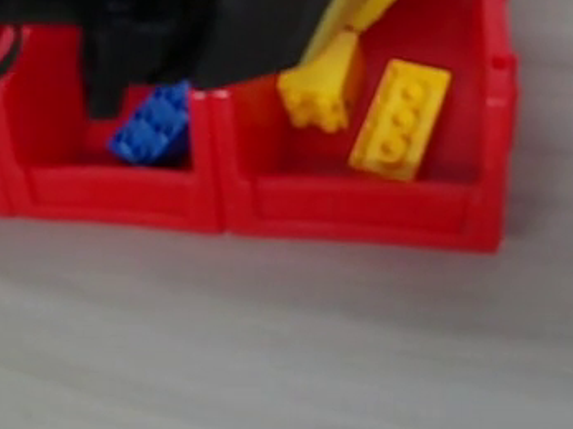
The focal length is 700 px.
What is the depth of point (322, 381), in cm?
29.2
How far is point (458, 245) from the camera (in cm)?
28.0
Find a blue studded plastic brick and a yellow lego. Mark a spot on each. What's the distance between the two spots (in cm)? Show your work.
Blue studded plastic brick: at (156, 132), depth ≈ 34.8 cm
Yellow lego: at (388, 150), depth ≈ 32.1 cm
Gap across the image ≈ 11.5 cm
Depth gap = 34.8 − 32.1 = 2.7 cm
Straight-line distance = √(gap across the image² + depth gap²) = √(11.5² + 2.7²) = 11.8 cm
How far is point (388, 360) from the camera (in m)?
0.290
